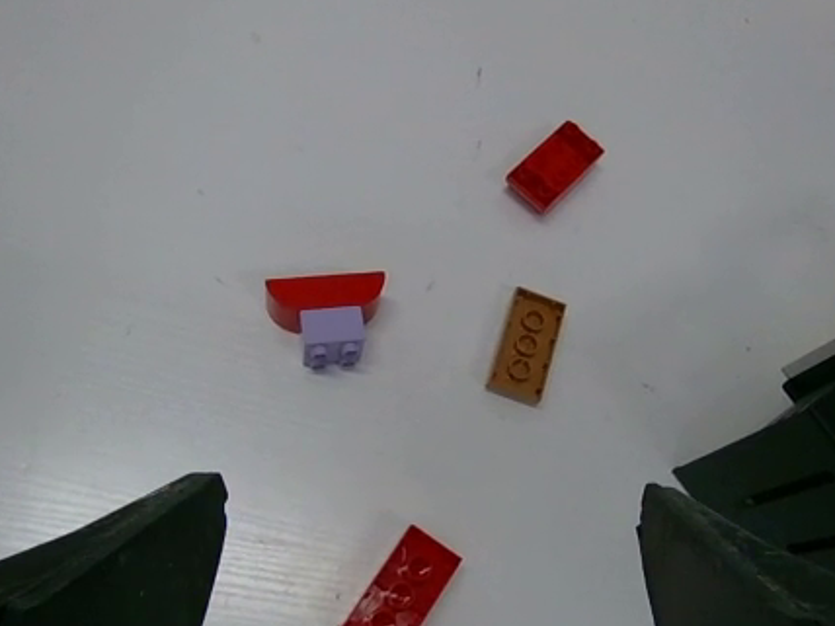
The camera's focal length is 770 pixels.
(1) To help someone find the red lego near 395,607, should I tell them to look right of the orange-brown lego near 533,320 in the image?
Solution: no
(2) If the camera image is displayed rotated a half-turn, which side, right or left, would the orange-brown lego near 533,320 be on relative to the purple brick near 334,330?
Solution: left
(3) Turn the image a quarter turn anticlockwise: which of the purple brick near 334,330 or the red lego near 395,607 is then nearer the right-hand edge?
Solution: the red lego
(4) After rotating the image 180 degrees, would the purple brick near 334,330 be shown lower than the red lego near 395,607?
Solution: yes
